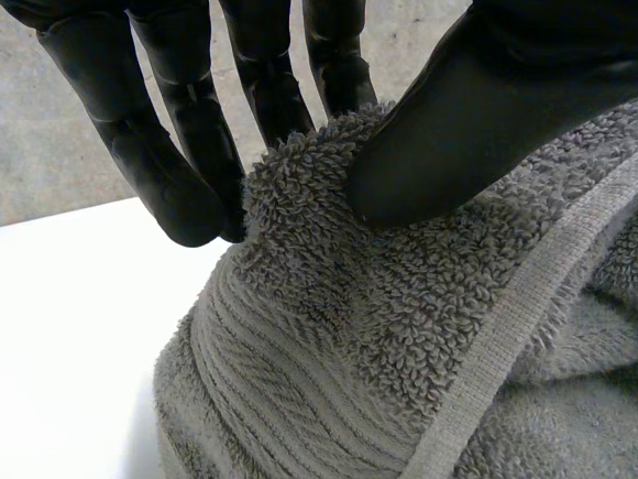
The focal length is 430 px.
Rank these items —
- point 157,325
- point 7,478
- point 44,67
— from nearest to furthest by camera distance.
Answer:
point 7,478
point 157,325
point 44,67

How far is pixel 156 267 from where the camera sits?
0.403 m

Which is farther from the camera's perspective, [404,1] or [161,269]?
[404,1]

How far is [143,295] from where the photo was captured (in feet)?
1.158

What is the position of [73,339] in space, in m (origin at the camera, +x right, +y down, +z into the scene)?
(-0.177, 0.072, 0.306)

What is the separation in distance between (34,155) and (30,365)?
0.386m

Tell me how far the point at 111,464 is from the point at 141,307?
0.148 meters

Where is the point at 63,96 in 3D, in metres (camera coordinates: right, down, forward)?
(-0.326, -0.183, 0.548)

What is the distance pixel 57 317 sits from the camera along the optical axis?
0.336 m

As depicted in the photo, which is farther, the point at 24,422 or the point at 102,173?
the point at 102,173

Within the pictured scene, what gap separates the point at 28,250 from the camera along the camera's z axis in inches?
19.21

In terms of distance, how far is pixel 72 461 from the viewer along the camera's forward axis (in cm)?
20.9

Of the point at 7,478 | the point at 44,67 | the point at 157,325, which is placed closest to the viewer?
the point at 7,478

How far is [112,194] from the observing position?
608 millimetres

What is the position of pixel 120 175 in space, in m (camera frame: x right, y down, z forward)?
(-0.278, -0.089, 0.603)

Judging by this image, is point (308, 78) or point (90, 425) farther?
point (308, 78)

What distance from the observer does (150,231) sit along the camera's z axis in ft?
1.598

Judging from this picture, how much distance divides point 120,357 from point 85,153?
402mm

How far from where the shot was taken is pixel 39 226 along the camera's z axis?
1.845 feet

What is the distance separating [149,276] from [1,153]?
0.341 metres

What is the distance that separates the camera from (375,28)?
2.026ft

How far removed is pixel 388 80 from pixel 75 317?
528 millimetres

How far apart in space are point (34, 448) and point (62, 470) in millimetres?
26
